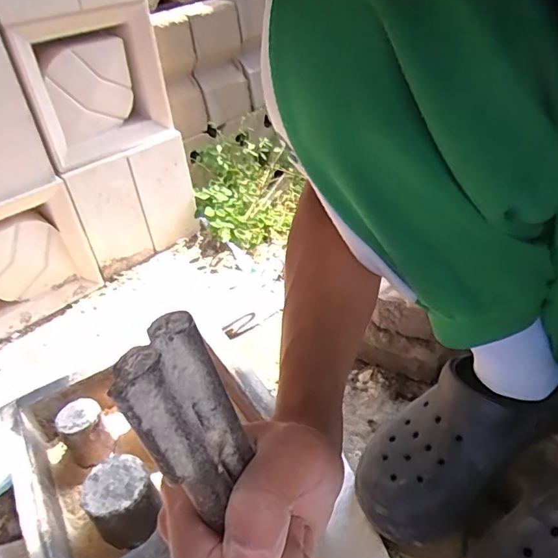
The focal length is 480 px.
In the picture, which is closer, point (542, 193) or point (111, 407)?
point (542, 193)

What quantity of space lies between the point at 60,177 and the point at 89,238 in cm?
12.0

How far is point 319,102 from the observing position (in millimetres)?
213

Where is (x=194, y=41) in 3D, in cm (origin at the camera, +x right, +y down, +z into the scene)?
(-15.0, -42.2, 84.3)

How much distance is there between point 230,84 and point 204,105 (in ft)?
0.230

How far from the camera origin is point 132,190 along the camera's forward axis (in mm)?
819

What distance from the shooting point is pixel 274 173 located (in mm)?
1001

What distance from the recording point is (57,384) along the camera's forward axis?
52.0 cm

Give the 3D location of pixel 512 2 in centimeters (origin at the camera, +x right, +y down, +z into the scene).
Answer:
(8.9, -10.5, 17.9)

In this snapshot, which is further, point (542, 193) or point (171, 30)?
point (171, 30)

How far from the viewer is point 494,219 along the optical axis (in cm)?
23.2

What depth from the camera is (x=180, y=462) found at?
6.32 inches

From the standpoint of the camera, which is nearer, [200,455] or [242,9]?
[200,455]

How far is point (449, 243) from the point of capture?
26.1cm

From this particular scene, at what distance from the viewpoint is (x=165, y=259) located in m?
0.884

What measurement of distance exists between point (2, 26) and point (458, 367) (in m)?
0.686

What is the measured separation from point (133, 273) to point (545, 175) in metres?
0.728

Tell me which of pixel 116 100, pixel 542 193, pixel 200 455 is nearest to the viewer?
pixel 200 455

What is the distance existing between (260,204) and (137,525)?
64.3 cm

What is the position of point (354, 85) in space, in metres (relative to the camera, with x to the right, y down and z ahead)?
(0.032, -0.082, 0.201)

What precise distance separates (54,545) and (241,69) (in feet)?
2.755

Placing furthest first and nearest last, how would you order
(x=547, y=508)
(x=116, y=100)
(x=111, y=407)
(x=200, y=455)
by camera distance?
(x=116, y=100) → (x=111, y=407) → (x=547, y=508) → (x=200, y=455)

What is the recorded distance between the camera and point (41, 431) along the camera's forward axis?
1.720 ft
